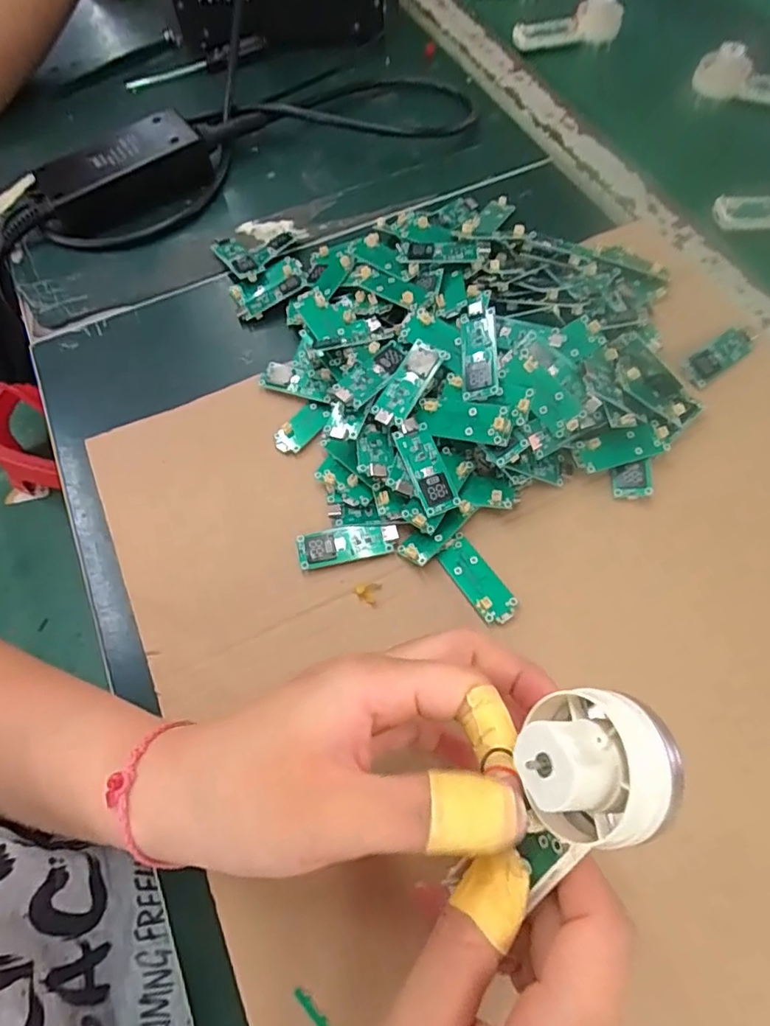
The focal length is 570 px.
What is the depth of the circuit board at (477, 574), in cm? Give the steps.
Edge pixels: (447, 545), (510, 621)
Real size ~ 4.9 cm
Apparent size = sqrt((510 - 447)**2 + (621 - 545)**2) = 99 px
Distance = focal length * real size / apparent size = 570 * 4.9 / 99 = 28.2 cm
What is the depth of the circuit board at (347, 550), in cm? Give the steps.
Edge pixels: (297, 554), (399, 534)
Real size ~ 5.4 cm
Apparent size = sqrt((399 - 297)**2 + (554 - 534)**2) = 104 px
Distance = focal length * real size / apparent size = 570 * 5.4 / 104 = 29.6 cm
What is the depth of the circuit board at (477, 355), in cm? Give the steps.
Edge pixels: (475, 300), (482, 400)
Real size ~ 5.2 cm
Apparent size = sqrt((482 - 475)**2 + (400 - 300)**2) = 100 px
Distance = focal length * real size / apparent size = 570 * 5.2 / 100 = 29.6 cm
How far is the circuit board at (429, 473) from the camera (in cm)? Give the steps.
Edge pixels: (404, 421), (445, 512)
Real size ~ 5.1 cm
Apparent size = sqrt((445 - 404)**2 + (512 - 421)**2) = 100 px
Distance = focal length * real size / apparent size = 570 * 5.1 / 100 = 29.1 cm
